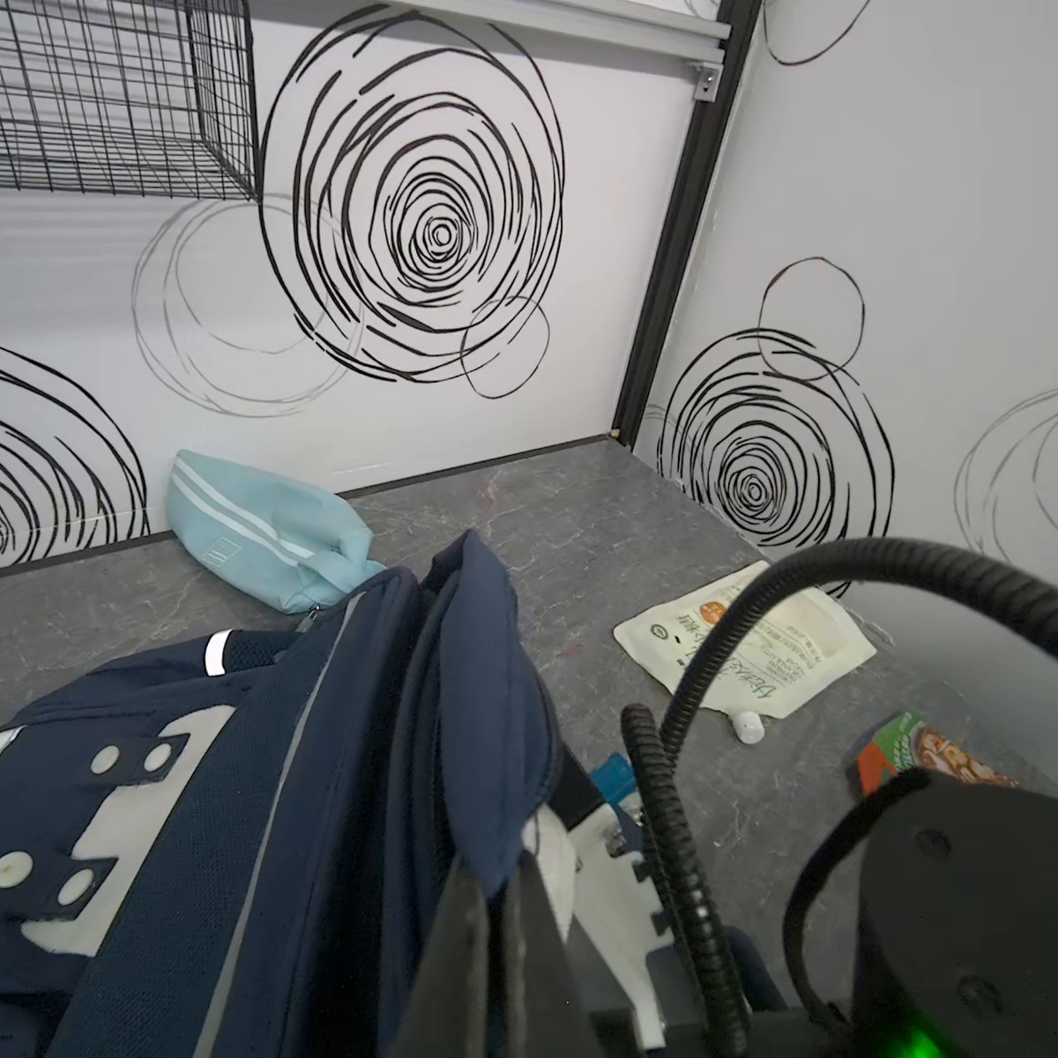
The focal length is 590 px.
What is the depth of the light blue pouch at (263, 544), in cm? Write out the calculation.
Real span ≈ 10.0 cm
Opposite edges: (241, 589), (295, 480)
Apparent span = sqrt((295 - 241)^2 + (589 - 480)^2) = 122 px
Distance from the camera = focal length * real span / apparent span = 590 * 10.0 / 122 = 48.4 cm
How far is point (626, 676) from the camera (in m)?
0.503
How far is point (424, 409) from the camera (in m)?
0.690
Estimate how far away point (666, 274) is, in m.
0.744
